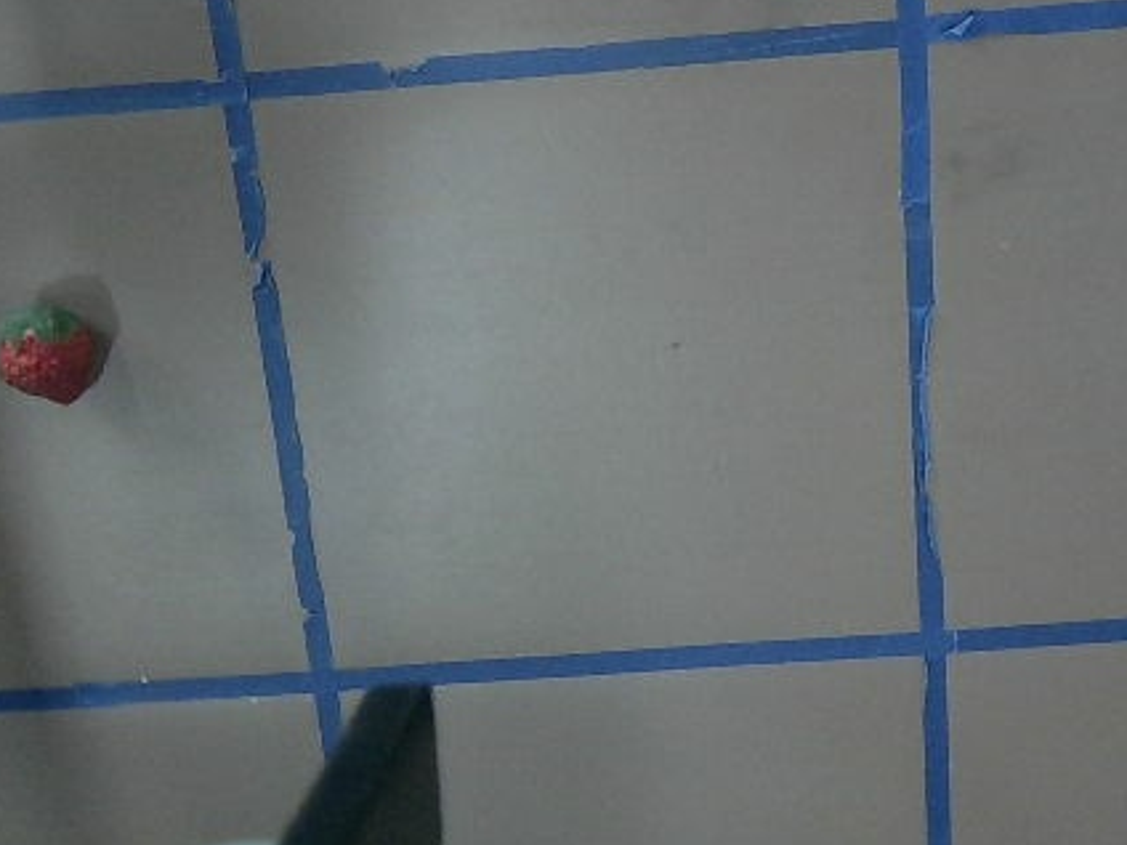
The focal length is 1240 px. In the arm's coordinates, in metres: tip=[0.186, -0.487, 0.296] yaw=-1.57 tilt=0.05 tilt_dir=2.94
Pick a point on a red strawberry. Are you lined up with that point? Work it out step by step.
Red strawberry: at (49, 352)
Where the gripper would land: (759, 295)
Error right in the picture ≈ -0.254 m
Error up in the picture ≈ -0.011 m
Picture right, in the arm's axes = (cos(yaw), sin(yaw)) = (cos(-1.57), sin(-1.57)) = (0.001, -1.000)
Picture up, in the arm's axes = (-sin(yaw), cos(yaw)) = (1.000, 0.001)
Move = error right × picture right + error up × picture up = -0.254 × (0.001, -1.000) + (-0.011) × (1.000, 0.001) = (-0.011, 0.254) m
Target = tip + move = (0.186, -0.487) + (-0.011, 0.254) = (0.175, -0.233) m
Distance to move = √((-0.011)² + 0.254²) = 0.254 m
Lined up (within 0.02 m)? 0.254 ≥ 0.02, so no
